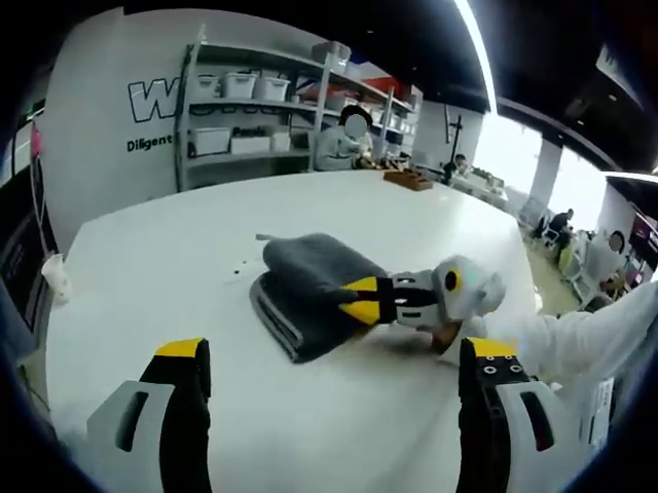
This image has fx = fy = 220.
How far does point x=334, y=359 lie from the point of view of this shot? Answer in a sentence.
Point x=334, y=359 sits about 0.9 feet away.
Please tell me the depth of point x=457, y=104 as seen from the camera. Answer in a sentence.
Its depth is about 14.0 feet.
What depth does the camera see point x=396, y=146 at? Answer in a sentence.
It's roughly 13.2 feet from the lens.
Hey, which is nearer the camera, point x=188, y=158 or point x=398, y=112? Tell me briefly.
Point x=188, y=158, I think.
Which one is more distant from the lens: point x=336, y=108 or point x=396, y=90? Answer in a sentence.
Point x=396, y=90 is more distant.
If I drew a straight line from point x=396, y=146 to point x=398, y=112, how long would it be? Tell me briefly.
Just about 3.4 feet.
